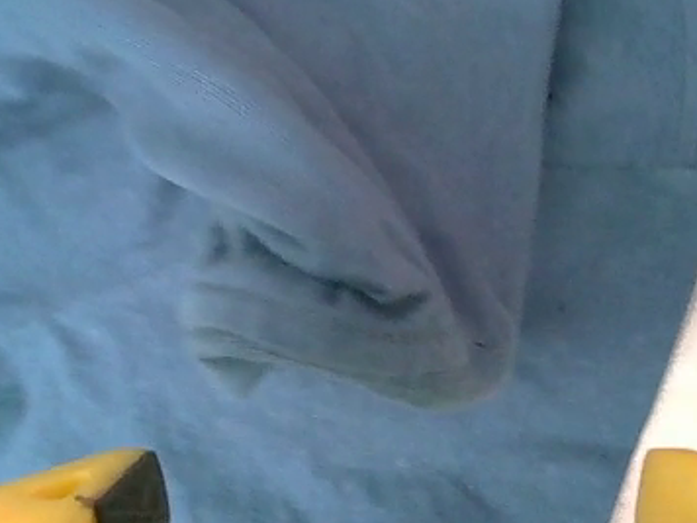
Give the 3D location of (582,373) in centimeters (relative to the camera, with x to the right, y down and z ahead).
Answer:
(5.2, 2.4, 16.9)

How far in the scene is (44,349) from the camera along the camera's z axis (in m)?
0.232

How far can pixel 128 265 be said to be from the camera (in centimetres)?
22.0

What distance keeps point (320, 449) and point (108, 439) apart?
0.211ft

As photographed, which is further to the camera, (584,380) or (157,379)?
(157,379)

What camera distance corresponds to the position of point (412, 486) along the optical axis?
0.184 m

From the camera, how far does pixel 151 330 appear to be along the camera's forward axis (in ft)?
0.712

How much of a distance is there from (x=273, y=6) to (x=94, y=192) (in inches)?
2.99

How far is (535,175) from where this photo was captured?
0.554 feet

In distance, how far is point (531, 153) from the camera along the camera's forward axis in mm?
169

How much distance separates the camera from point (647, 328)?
16.4 centimetres

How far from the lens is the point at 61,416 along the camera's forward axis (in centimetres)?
22.8

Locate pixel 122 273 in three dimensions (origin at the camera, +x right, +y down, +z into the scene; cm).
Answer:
(-6.3, 0.3, 22.1)

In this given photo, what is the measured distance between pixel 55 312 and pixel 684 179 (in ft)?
0.575

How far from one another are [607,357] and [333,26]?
0.332 feet

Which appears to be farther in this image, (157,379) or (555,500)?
(157,379)

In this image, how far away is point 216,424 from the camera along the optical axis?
0.207 metres

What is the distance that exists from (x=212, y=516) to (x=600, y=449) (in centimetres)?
10.0

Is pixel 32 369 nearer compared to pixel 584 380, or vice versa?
pixel 584 380

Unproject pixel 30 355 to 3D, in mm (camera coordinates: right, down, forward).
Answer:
(-93, 27, 234)

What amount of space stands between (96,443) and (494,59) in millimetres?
149
